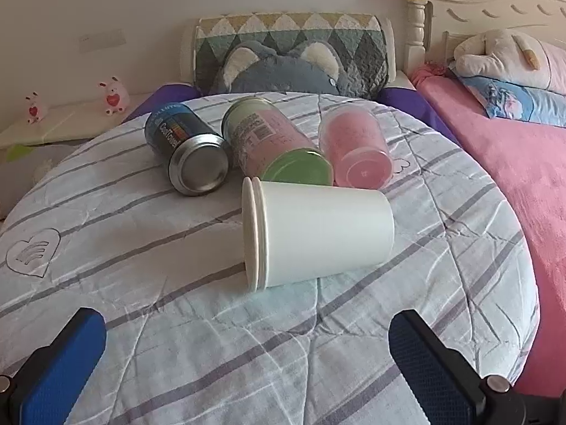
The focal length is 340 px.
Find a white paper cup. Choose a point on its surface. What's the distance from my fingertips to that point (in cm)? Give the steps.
Where the fingertips would meet: at (248, 310), depth ≈ 12.9 cm
White paper cup: at (301, 233), depth ≈ 19.0 cm
Ahead = object depth − fingertip depth = 19.0 − 12.9 = 6.1 cm
Right of the fingertips ≈ 3.1 cm
Down from the fingertips ≈ -2.7 cm
Distance = √(ahead² + right² + down²) = √(6.1² + 3.1² + (-2.7)²) = 7.4 cm
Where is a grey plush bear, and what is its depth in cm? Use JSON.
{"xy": [253, 66], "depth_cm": 96.9}
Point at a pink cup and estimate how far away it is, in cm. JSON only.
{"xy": [354, 146], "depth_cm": 27.4}
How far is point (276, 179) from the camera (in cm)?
25.8
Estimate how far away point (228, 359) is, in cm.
18.4
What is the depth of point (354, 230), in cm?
19.8
